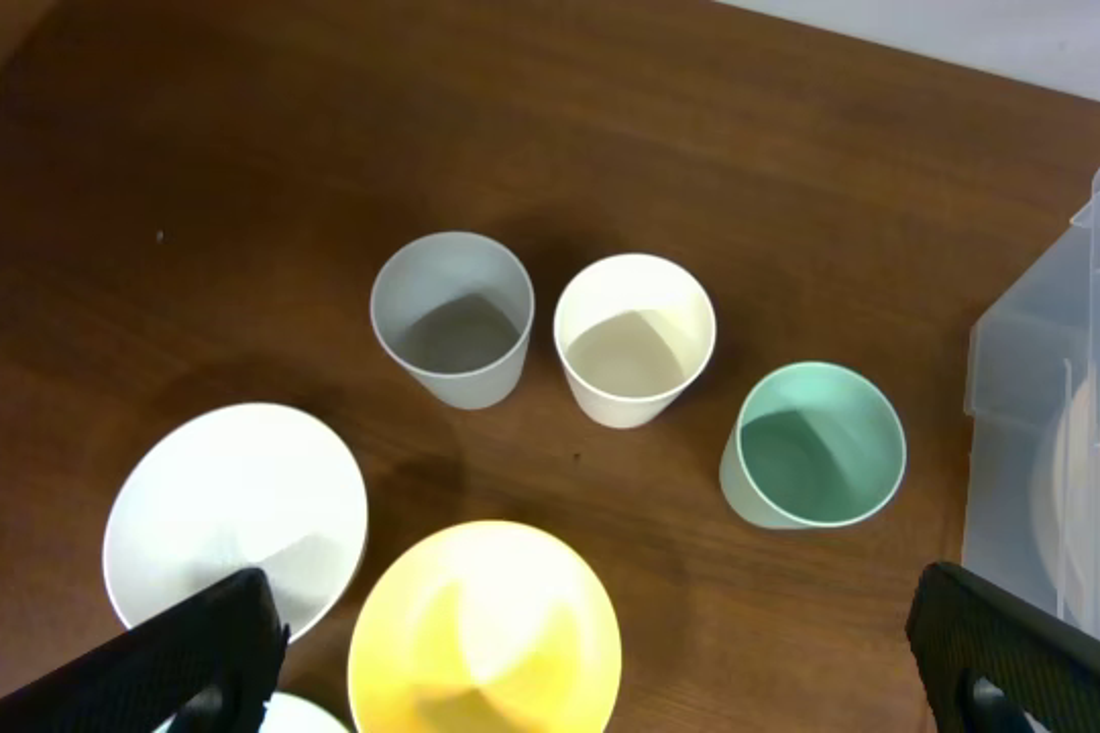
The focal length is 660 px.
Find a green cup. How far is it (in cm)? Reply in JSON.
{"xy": [815, 455], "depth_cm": 36.9}
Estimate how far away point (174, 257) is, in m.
0.410
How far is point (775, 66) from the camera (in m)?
0.493
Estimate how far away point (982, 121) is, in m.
0.484
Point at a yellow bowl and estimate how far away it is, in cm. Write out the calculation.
Pixel: (485, 638)
Endpoints: (355, 627), (618, 627)
Span in the image = 618 − 355 = 263 px
Physical span ≈ 12.1 cm
Depth = focal length × physical span / span in the image = 660 × 12.1 / 263 = 30.4 cm
